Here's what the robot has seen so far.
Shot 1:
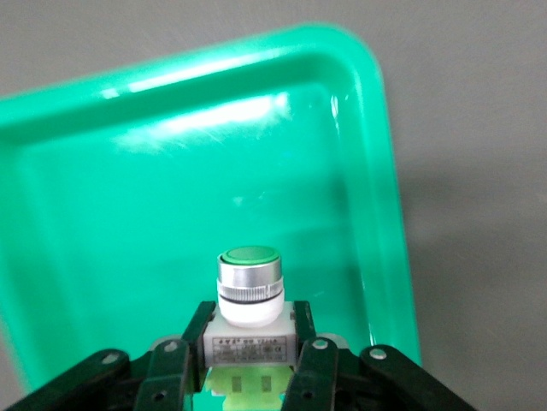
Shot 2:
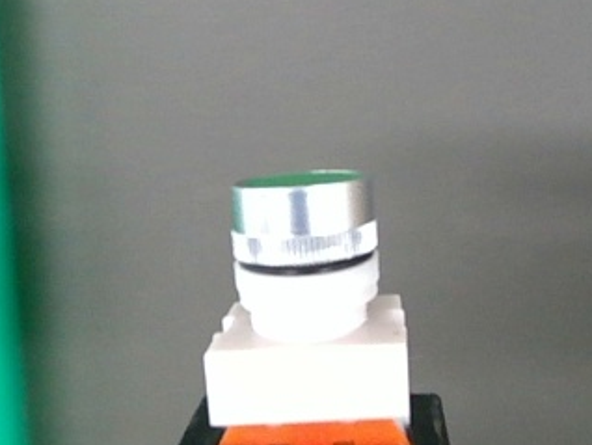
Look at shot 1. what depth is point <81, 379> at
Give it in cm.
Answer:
9.9 cm
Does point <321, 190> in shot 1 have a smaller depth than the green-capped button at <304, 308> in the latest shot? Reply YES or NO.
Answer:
NO
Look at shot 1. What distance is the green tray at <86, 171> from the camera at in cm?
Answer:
22.0 cm
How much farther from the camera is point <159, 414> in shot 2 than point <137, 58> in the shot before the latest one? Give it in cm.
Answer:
20.4 cm
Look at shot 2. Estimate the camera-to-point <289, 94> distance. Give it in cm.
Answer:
34.4 cm
